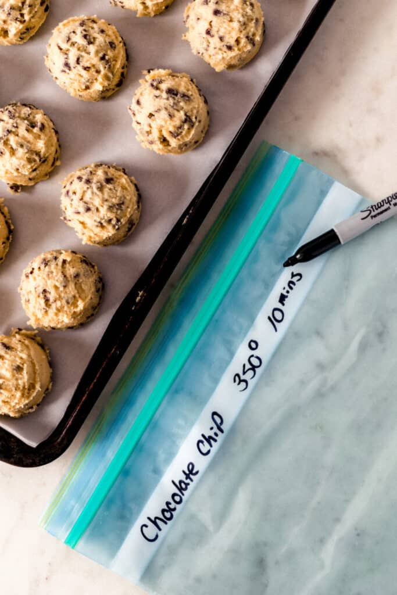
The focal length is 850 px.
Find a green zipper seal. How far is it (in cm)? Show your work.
Position in the image: (183, 351)
Opposite edges: (68, 545), (297, 158)
Apparent span = √((297 - 68)² + (545 - 158)²) = 450 px
Actual span ≈ 26.9 cm
Distance = focal length × actual span / apparent span = 850 × 26.9 / 450 = 50.8 cm
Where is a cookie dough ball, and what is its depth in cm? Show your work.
Position in the image: (169, 113)
Opposite edges: (154, 70), (182, 152)
Apparent span = √((182 - 154)² + (152 - 70)²) = 87 px
Actual span ≈ 4.9 cm
Distance = focal length × actual span / apparent span = 850 × 4.9 / 87 = 47.9 cm
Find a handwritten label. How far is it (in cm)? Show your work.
Position in the image: (226, 400)
Opposite edges: (125, 575), (349, 192)
Apparent span = √((349 - 125)² + (575 - 192)²) = 444 px
Actual span ≈ 26.5 cm
Distance = focal length × actual span / apparent span = 850 × 26.5 / 444 = 50.7 cm
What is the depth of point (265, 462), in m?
0.509
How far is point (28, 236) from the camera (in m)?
0.497
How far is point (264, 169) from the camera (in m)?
0.512
